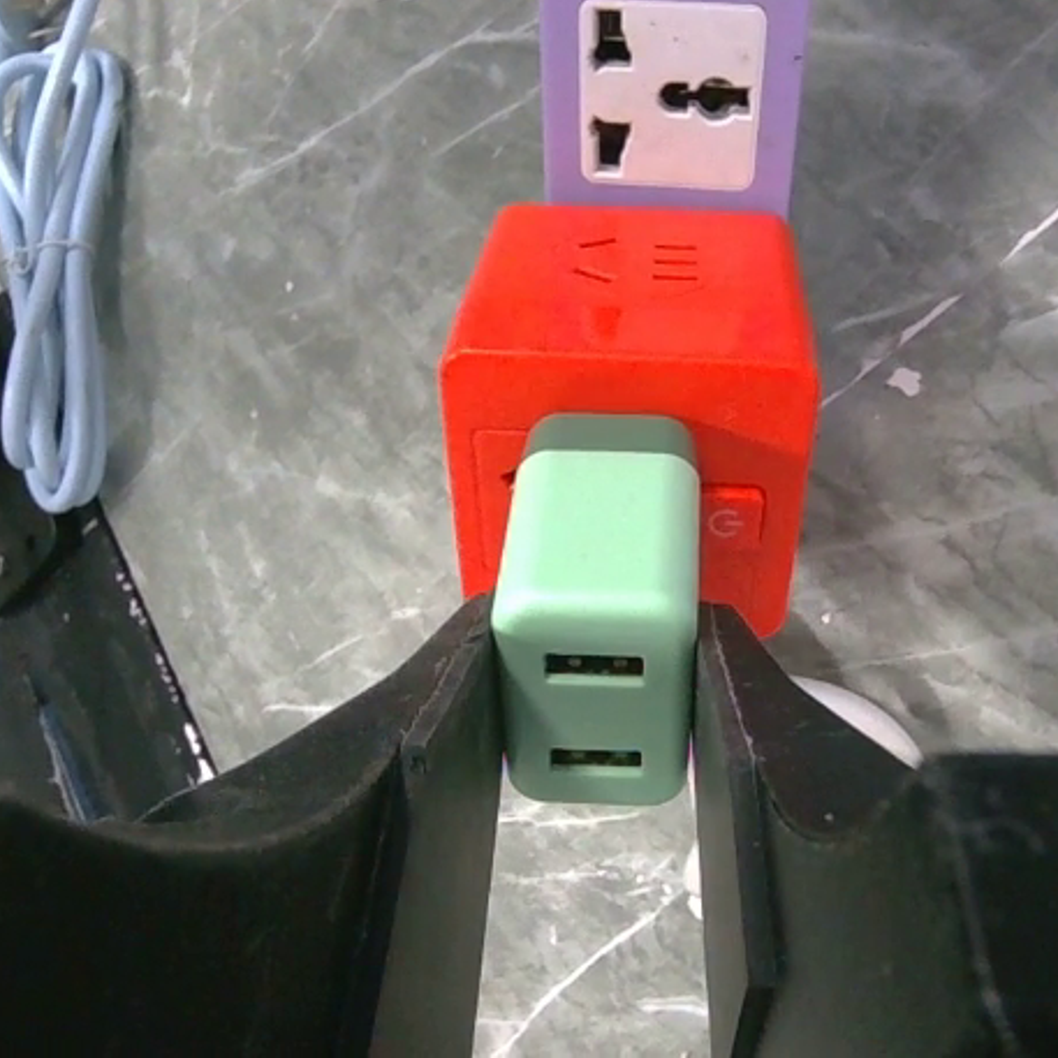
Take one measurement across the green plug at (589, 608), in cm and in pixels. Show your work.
Real size ≈ 2.5 cm
Edge pixels: (494, 605), (695, 613)
Apparent size = √((695 − 494)² + (613 − 605)²) = 201 px
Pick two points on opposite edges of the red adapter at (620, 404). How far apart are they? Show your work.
Real size ≈ 5.8 cm
Edge pixels: (441, 382), (813, 429)
Apparent size = √((813 − 441)² + (429 − 382)²) = 375 px
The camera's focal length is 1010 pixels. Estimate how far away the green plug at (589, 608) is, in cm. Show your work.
Distance from the camera = focal length × real size / apparent size = 1010 × 2.5 / 201 = 12.6 cm
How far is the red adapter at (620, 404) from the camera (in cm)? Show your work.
Distance from the camera = focal length × real size / apparent size = 1010 × 5.8 / 375 = 15.6 cm
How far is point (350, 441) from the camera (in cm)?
31.9
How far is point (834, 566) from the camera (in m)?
0.25
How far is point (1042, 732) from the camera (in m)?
0.22
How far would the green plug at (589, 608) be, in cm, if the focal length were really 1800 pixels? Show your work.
Distance from the camera = focal length × real size / apparent size = 1800 × 2.5 / 201 = 22.4 cm
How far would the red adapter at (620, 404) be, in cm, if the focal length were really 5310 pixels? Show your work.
Distance from the camera = focal length × real size / apparent size = 5310 × 5.8 / 375 = 82.1 cm
